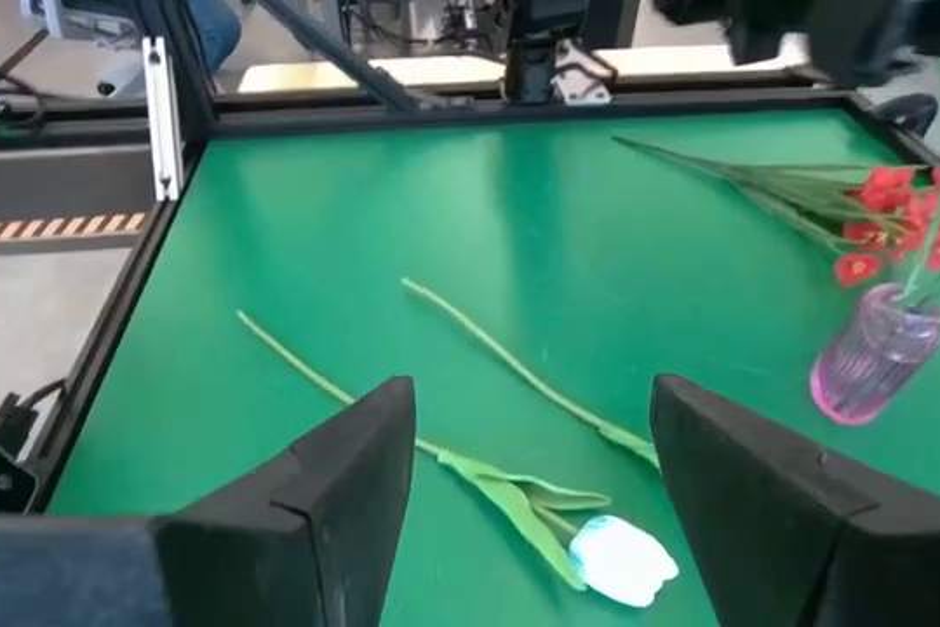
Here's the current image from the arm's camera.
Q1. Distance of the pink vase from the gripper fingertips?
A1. I'd put it at 12.4 in.

